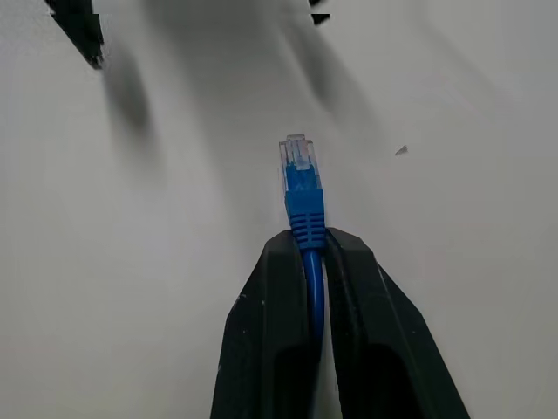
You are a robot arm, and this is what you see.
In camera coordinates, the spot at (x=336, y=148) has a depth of 133 mm.
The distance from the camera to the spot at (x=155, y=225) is 114 mm.
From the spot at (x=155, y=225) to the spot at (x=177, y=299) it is 27 mm.
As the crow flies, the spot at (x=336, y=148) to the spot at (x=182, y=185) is 60 mm.
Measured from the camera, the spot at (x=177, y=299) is 100 mm away.
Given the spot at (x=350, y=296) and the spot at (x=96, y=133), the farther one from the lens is the spot at (x=96, y=133).
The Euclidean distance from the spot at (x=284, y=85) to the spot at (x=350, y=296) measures 109 mm.
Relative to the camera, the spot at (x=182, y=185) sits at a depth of 122 mm.
